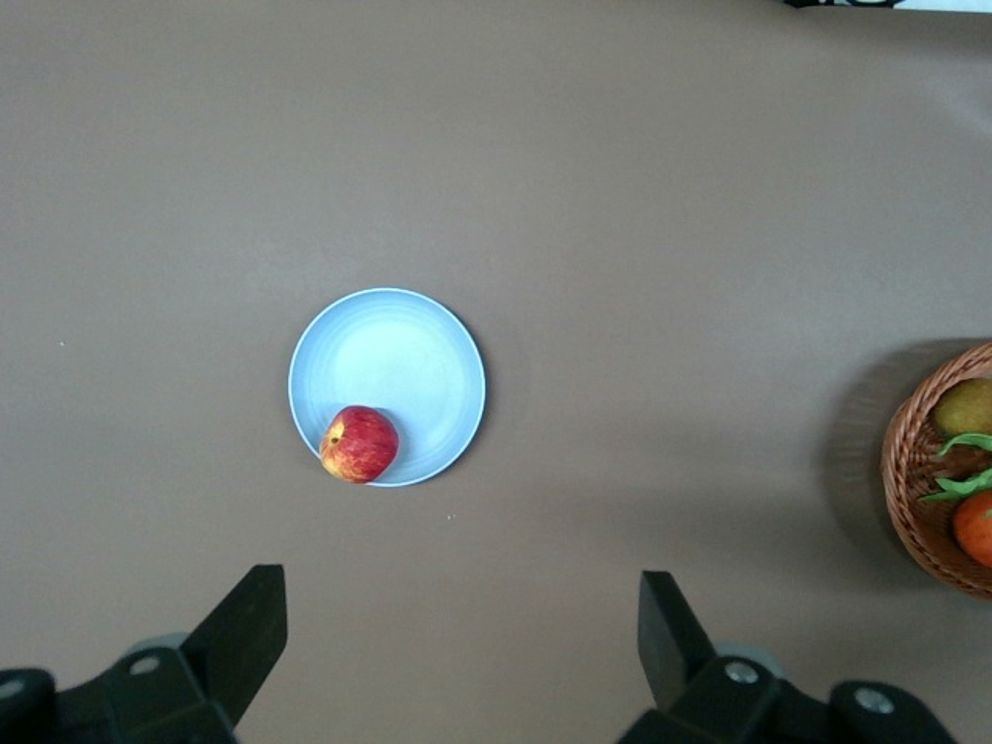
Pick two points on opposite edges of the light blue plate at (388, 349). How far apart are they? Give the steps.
Physical size ≈ 20.1 cm
Edge pixels: (300, 337), (475, 432)
Size in pixels = sqrt((475 - 300)^2 + (432 - 337)^2) = 199 px
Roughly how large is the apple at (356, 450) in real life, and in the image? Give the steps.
Physical size ≈ 7.2 cm
Edge pixels: (342, 478), (378, 411)
Size in pixels = sqrt((378 - 342)^2 + (478 - 411)^2) = 76 px
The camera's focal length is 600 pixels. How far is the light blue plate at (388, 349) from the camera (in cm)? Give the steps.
Depth = focal length * physical size / size in pixels = 600 * 20.1 / 199 = 60.6 cm
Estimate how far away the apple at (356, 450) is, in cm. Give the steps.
Depth = focal length * physical size / size in pixels = 600 * 7.2 / 76 = 56.8 cm
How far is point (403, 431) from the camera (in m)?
0.619
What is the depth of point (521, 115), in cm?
60.4
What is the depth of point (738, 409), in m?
0.608
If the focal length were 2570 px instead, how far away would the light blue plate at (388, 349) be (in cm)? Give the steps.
Depth = focal length * physical size / size in pixels = 2570 * 20.1 / 199 = 259.6 cm
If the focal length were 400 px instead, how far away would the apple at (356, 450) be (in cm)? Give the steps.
Depth = focal length * physical size / size in pixels = 400 * 7.2 / 76 = 37.9 cm
